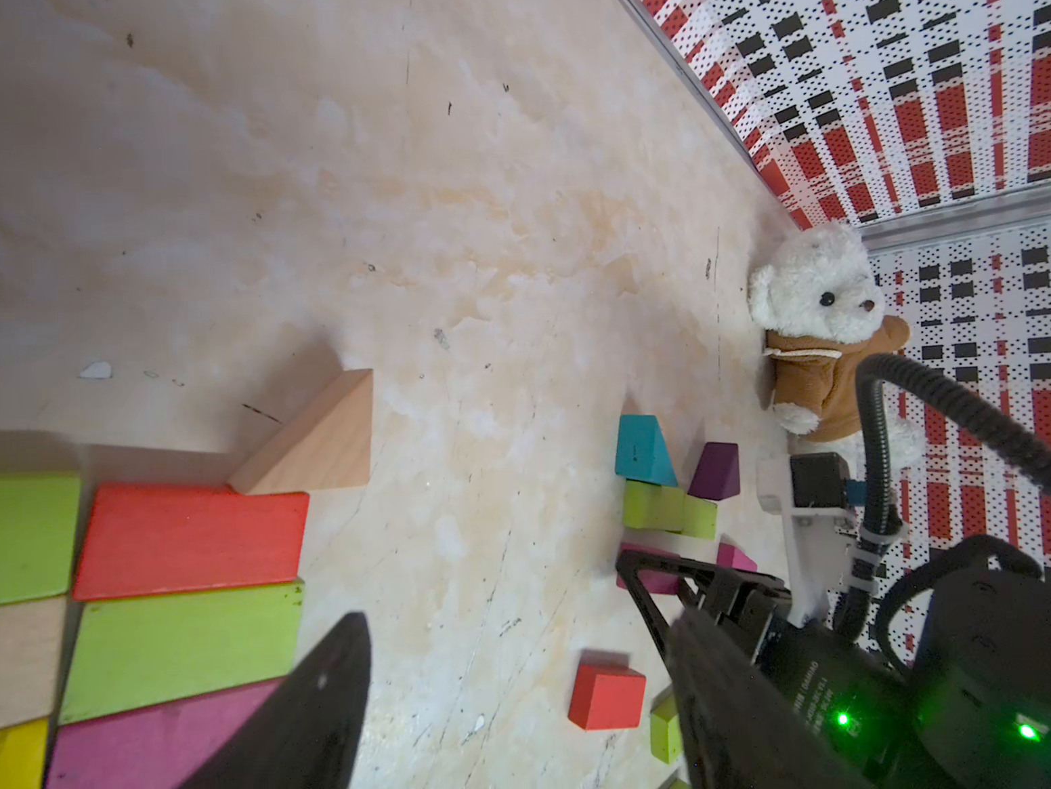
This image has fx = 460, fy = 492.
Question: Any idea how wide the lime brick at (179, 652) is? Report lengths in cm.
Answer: 3.0 cm.

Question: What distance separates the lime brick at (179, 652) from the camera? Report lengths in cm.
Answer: 14.1 cm.

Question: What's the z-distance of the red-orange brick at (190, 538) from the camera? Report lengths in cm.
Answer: 14.4 cm.

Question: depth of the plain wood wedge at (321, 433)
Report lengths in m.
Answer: 0.158 m.

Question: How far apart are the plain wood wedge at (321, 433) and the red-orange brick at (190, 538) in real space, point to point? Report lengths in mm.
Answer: 48 mm.

